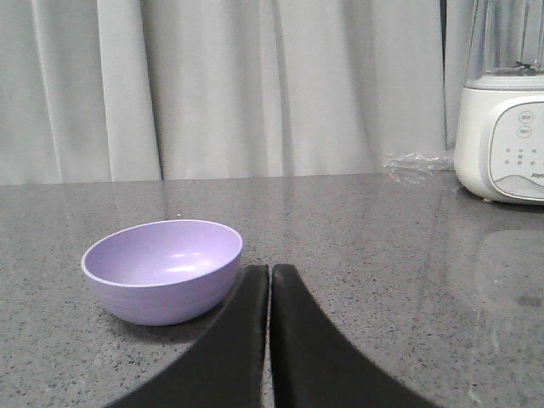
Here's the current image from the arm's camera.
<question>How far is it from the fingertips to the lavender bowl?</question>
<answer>roughly 30.4 cm</answer>
